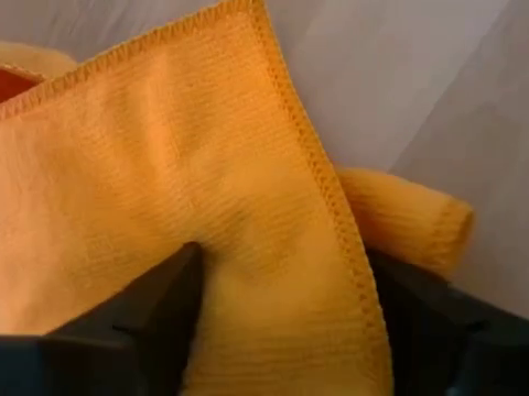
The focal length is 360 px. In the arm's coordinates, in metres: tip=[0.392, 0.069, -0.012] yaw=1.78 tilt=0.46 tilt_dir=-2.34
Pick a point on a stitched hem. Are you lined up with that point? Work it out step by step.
Stitched hem: pixel (328, 196)
Going straight down, the gripper lands at: (271, 263)
Error right in the picture ≈ 0.018 m
Error up in the picture ≈ 0.020 m
Picture right, in the arm's axes = (cos(yaw), sin(yaw)) = (cos(1.78), sin(1.78)) = (-0.208, 0.978)
Picture up, in the arm's axes = (-sin(yaw), cos(yaw)) = (-0.978, -0.208)
Move = error right × picture right + error up × picture up = 0.018 × (-0.208, 0.978) + 0.020 × (-0.978, -0.208) = (-0.023, 0.013) m
Goal = tip + move = (0.392, 0.069) + (-0.023, 0.013) = (0.369, 0.082) m
Length of the move = √((-0.023)² + 0.013²) = 0.026 m
Lined up (within 0.02 m)? 0.026 ≥ 0.02, so no
